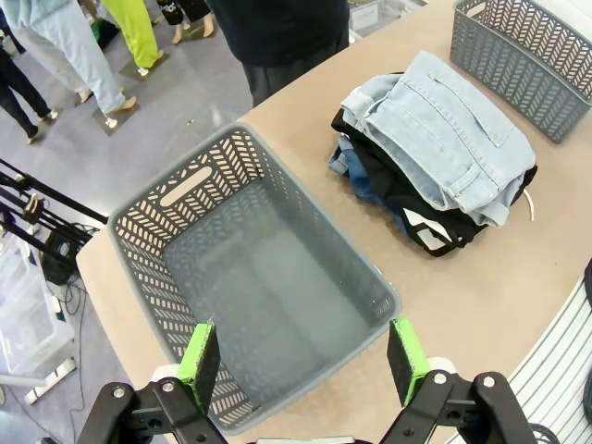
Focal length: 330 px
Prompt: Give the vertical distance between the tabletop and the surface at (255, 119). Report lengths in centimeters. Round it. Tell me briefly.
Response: It's 0 centimetres up.

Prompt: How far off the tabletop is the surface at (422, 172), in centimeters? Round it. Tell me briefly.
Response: It's 10 centimetres up.

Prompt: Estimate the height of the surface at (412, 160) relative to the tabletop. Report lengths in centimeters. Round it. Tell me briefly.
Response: It's 11 centimetres up.

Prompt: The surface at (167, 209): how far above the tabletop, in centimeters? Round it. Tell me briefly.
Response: It's 7 centimetres up.

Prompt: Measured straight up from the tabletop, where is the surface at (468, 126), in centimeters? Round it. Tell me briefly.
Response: It's 12 centimetres up.

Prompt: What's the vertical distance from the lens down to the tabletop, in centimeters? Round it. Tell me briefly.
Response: It's 44 centimetres up.

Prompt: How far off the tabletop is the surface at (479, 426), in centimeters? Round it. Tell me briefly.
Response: Its height is 34 centimetres.

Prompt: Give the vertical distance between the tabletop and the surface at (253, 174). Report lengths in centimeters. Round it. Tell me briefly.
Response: It's 2 centimetres up.

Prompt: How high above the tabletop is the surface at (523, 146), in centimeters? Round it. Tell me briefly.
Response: Its height is 10 centimetres.

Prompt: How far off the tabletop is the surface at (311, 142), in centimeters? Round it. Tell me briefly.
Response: It's 0 centimetres up.

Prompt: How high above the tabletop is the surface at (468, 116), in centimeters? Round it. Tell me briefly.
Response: Its height is 12 centimetres.

